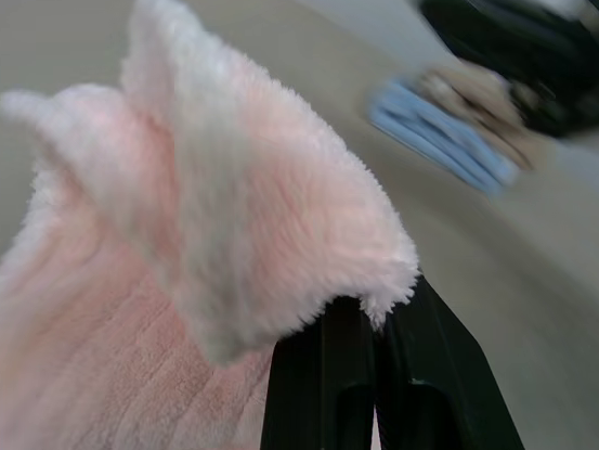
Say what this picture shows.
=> A black gripper is at a fluffy pink cloth, with blue, tan and dark cloths lying blurred in the background.
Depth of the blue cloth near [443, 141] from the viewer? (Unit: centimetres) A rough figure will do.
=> I'd estimate 42 cm.
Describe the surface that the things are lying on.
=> A plain greyish-beige surface
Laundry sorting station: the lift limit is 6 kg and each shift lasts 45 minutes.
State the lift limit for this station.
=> 6 kg
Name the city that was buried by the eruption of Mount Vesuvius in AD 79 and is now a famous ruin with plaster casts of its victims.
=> The city was Pompeii.
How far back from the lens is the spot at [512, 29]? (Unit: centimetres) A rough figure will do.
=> Approximately 16 cm.
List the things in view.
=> Fluffy pink cloth, light blue cloth, tan cloth, dark cloth, black gripper
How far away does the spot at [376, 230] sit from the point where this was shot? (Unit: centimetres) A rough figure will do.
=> 6 cm or so.
